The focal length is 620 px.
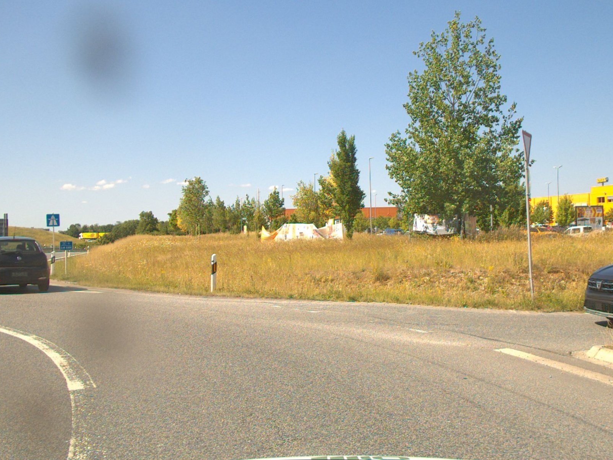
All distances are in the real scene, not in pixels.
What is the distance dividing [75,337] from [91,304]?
4.75 meters

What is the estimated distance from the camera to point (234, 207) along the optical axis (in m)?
80.2

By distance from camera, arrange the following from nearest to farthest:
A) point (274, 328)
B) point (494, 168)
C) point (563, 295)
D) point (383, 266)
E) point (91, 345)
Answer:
point (91, 345)
point (274, 328)
point (563, 295)
point (383, 266)
point (494, 168)

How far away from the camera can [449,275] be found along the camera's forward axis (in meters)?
16.8

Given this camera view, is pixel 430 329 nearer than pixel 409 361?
No

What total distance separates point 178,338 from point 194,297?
20.2 feet

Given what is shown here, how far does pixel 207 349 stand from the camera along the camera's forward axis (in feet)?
26.2

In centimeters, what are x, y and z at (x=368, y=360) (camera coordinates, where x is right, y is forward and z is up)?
(72, 715, -143)

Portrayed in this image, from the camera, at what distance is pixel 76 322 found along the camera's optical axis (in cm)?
1062

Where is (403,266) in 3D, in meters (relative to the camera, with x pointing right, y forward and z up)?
(2.79, 17.74, -1.01)

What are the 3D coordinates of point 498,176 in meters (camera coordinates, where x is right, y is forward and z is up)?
(9.25, 29.45, 2.44)

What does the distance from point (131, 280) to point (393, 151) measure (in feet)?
48.1

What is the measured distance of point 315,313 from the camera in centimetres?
1130

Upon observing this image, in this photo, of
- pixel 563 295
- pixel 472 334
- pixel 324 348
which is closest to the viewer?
pixel 324 348

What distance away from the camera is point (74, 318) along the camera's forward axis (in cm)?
1120

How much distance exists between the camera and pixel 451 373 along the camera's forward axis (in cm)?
653

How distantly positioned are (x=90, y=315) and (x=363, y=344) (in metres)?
5.88

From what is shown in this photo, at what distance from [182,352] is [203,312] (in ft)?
12.9

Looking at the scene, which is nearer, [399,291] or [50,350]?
[50,350]

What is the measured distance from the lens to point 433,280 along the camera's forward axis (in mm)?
16744

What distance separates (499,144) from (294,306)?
20308mm

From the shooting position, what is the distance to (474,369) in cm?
671

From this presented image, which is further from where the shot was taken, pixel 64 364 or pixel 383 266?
pixel 383 266
